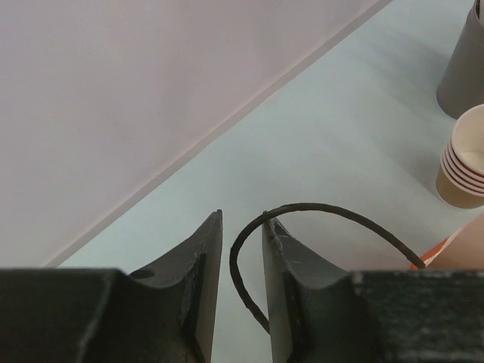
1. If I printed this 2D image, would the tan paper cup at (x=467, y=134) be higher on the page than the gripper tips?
Yes.
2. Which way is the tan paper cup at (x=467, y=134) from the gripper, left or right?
That's right.
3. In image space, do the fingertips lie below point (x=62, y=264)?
No.
